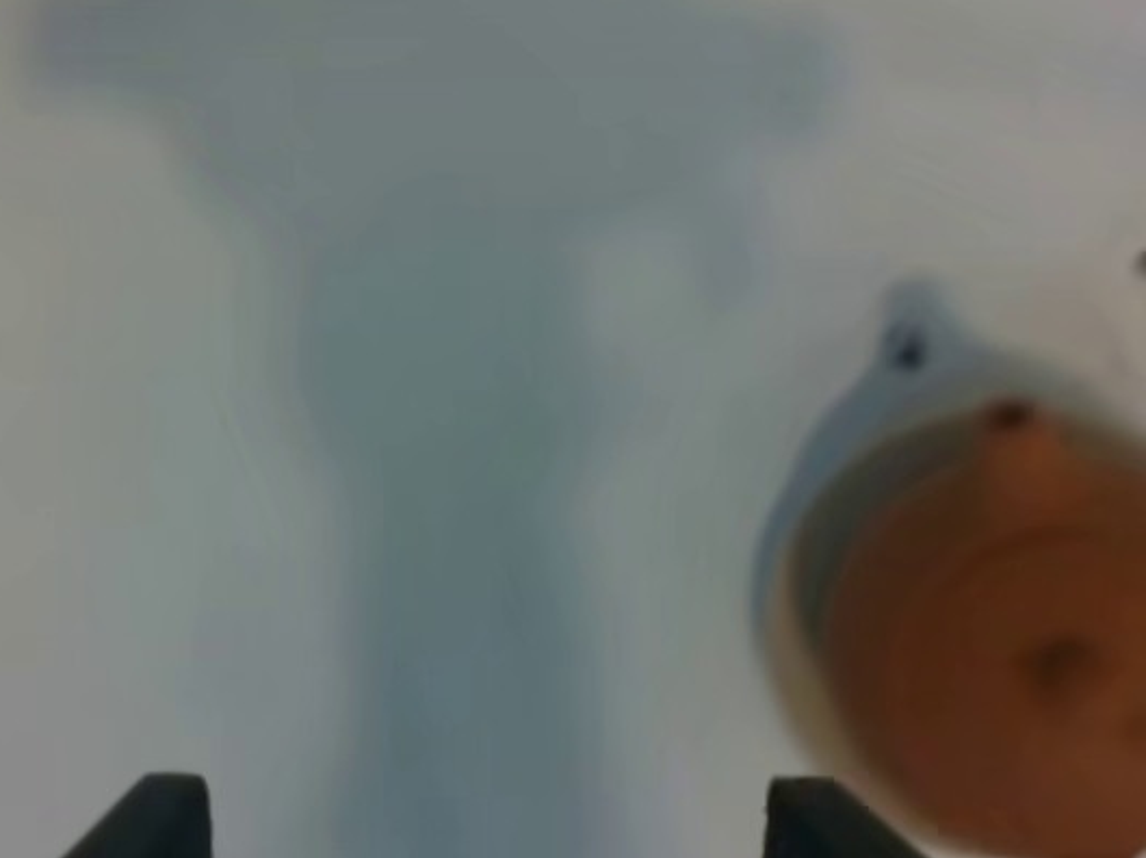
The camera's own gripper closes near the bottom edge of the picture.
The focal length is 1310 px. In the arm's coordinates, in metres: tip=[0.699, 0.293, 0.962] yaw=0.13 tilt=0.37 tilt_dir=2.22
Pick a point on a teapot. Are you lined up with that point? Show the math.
Teapot: pixel (995, 668)
Where the gripper would land: (633, 547)
Gap right in the image ≈ 0.072 m
Gap up in the image ≈ -0.013 m
Image right, in the arm's axes = (cos(yaw), sin(yaw)) = (cos(0.13), sin(0.13)) = (0.992, 0.130)
Image up, in the arm's axes = (-sin(yaw), cos(yaw)) = (-0.130, 0.992)
Move = gap right * image right + gap up * image up = 0.072 * (0.992, 0.130) + (-0.013) * (-0.130, 0.992) = (0.073, -0.004) m
New position = tip + move = (0.699, 0.293) + (0.073, -0.004) = (0.772, 0.289) m
Length of the move = sqrt(0.073^2 + (-0.004)^2) = 0.073 m
Lined up (within 0.02 m)? 0.073 >= 0.02, so no
